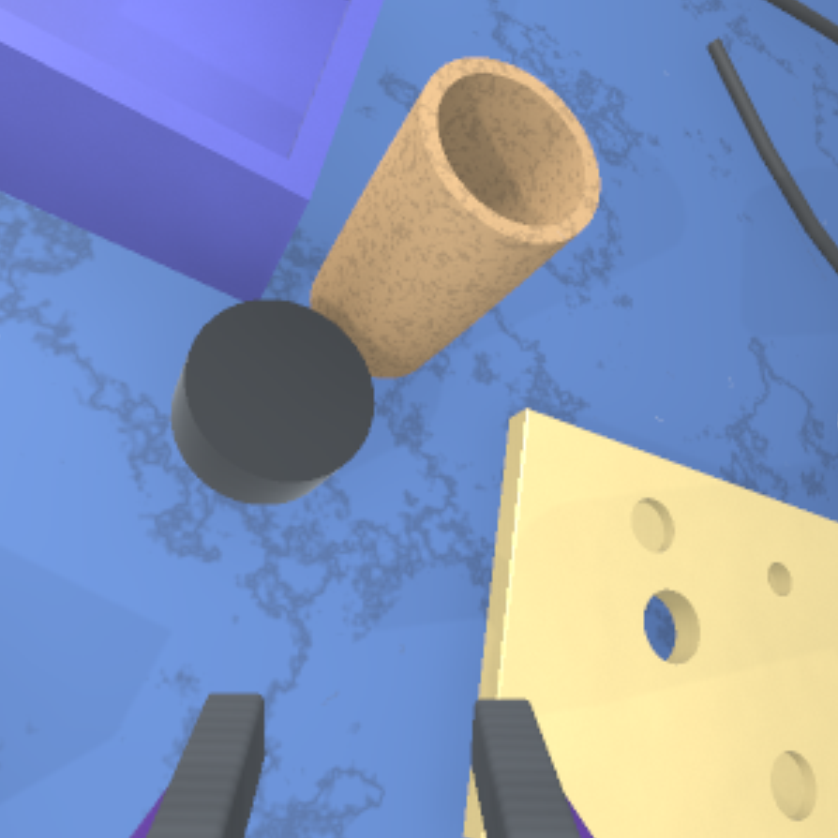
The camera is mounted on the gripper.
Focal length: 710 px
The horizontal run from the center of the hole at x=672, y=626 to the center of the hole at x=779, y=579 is 4.5cm.
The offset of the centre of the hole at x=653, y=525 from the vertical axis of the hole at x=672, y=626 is 2.7cm.
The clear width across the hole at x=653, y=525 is 1.5cm.
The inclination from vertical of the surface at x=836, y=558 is 90 deg.
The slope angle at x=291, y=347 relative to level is 0 deg.
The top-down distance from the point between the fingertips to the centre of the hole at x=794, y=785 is 13.5cm.
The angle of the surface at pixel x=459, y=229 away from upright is 0 deg.
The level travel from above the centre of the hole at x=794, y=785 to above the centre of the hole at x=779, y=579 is 5.5cm.
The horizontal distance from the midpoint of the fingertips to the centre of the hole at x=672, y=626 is 10.0cm.
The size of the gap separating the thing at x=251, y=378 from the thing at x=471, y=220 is 0.6cm.
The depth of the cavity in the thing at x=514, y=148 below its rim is 5.7cm.
